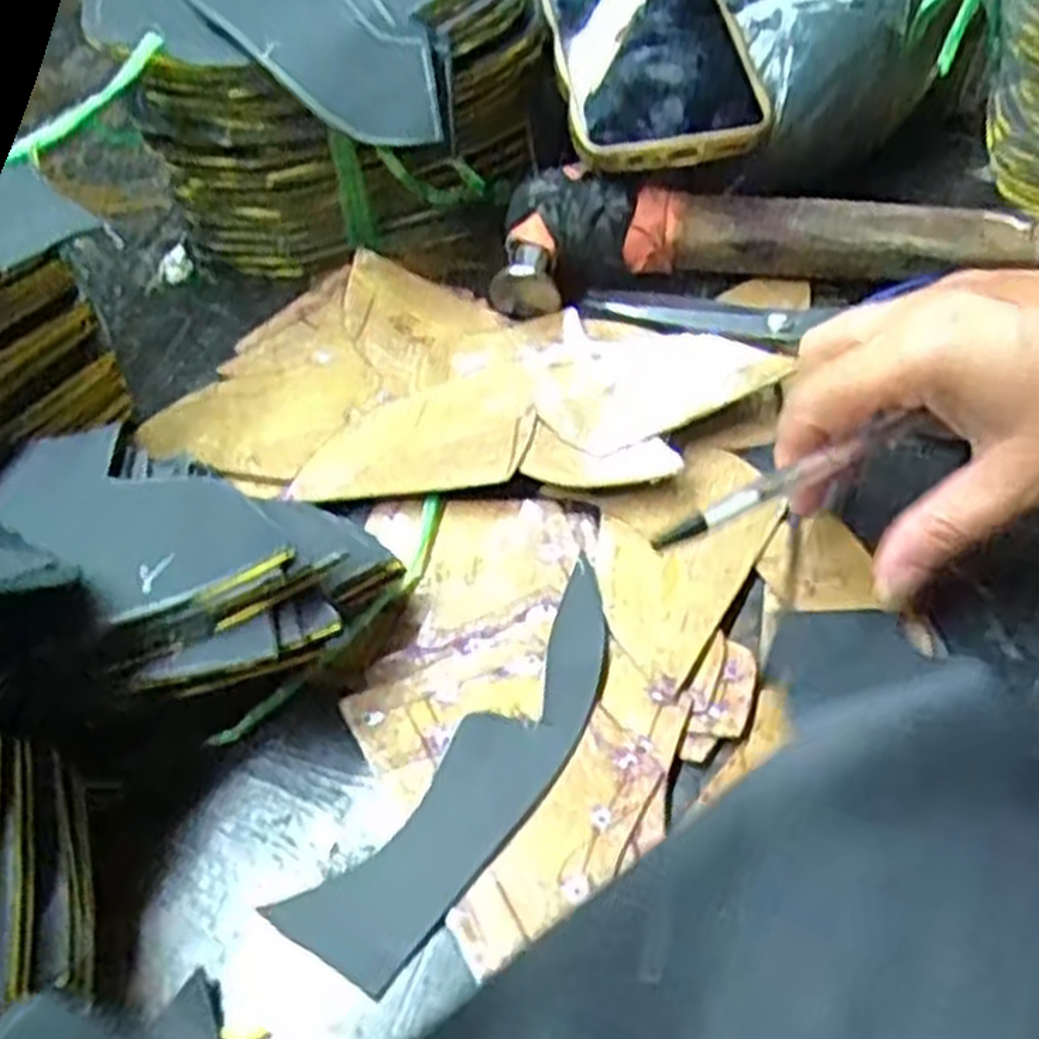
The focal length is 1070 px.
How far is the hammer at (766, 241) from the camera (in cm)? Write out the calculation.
Opposite edges: (491, 285), (1038, 231)
Actual size across the line of sight ≈ 23.1 cm
Size in pixels = √((1038 - 491)² + (285 - 231)²) = 550 px
Depth = focal length × actual size / size in pixels = 1070 × 23.1 / 550 = 44.9 cm
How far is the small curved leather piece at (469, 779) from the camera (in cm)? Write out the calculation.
Opposite edges: (601, 596), (289, 940)
Actual size across the line of sight ≈ 14.9 cm
Size in pixels = √((601 - 289)² + (940 - 596)²) = 464 px
Depth = focal length × actual size / size in pixels = 1070 × 14.9 / 464 = 34.4 cm
